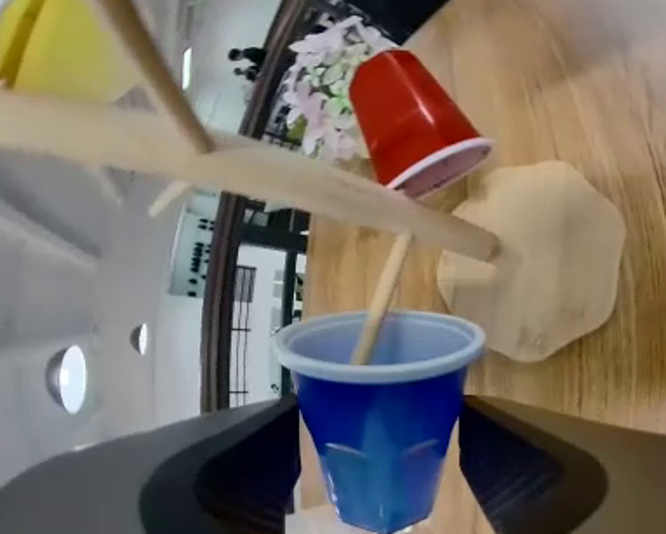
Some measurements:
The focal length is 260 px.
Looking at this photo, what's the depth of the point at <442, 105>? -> 10.9cm.
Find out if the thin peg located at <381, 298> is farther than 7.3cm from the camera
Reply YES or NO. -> YES.
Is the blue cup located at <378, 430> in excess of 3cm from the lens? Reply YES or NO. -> YES.
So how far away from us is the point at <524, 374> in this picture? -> 15.3cm.
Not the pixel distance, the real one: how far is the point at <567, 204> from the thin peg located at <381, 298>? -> 15.4cm.
